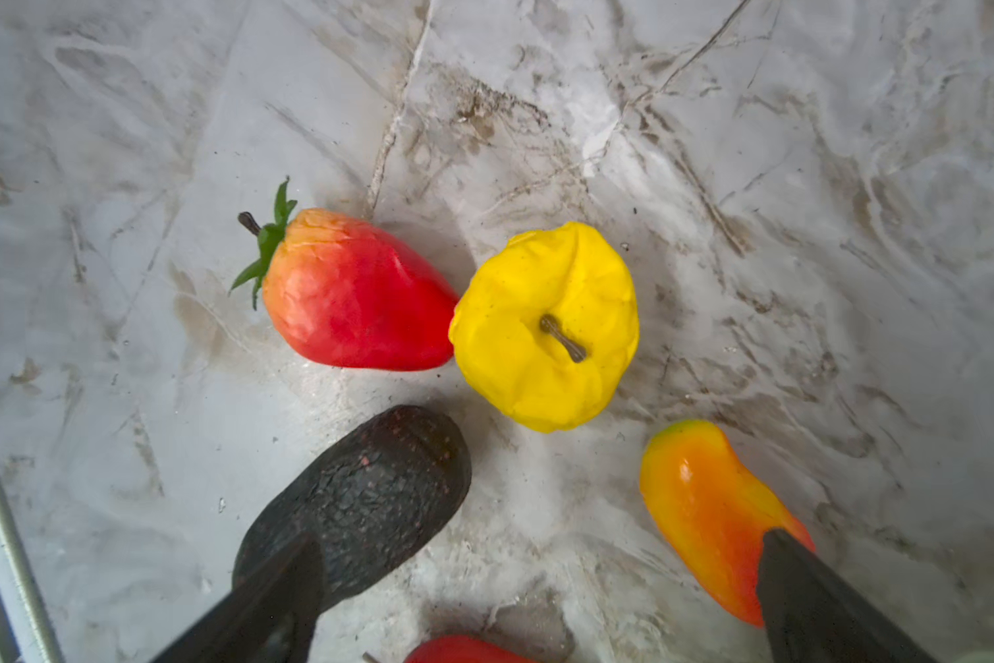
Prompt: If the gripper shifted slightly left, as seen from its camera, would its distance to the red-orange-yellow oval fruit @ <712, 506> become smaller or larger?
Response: larger

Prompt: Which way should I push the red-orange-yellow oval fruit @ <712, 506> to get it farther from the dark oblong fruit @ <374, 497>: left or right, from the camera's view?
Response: right

